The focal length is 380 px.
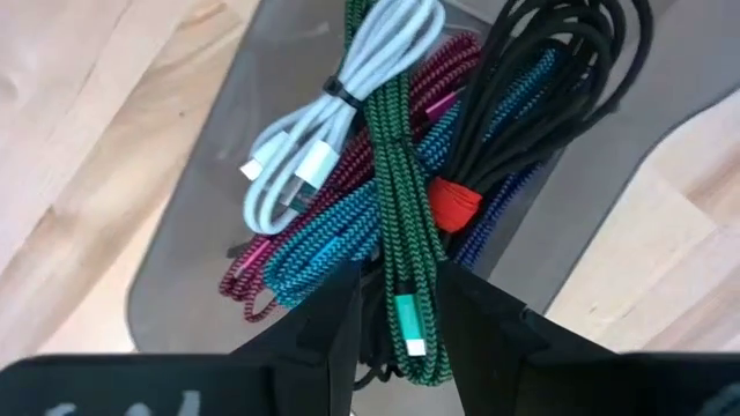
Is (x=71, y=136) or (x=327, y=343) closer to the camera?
(x=327, y=343)

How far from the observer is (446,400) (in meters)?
0.208

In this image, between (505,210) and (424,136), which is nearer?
(424,136)

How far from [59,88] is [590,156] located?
0.292 metres

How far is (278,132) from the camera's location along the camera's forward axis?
0.149 meters

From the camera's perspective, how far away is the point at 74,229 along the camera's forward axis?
0.725 ft

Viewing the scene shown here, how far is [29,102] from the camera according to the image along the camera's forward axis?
0.215 meters

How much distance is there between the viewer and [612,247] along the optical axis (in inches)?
7.55

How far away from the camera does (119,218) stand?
217 mm

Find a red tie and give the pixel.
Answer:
[456,202]

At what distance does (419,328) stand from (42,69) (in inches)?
9.84

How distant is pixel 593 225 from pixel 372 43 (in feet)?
0.470

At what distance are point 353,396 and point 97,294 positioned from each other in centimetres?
16.4

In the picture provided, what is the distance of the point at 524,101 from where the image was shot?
0.491ft

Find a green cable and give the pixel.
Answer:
(387, 162)

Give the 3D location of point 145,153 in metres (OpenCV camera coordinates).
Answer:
(-0.125, -0.033, 0.212)

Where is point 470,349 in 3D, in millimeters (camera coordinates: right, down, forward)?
(23, 30, 82)

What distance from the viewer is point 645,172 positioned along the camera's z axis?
187 mm

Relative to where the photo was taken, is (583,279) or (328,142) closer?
(328,142)
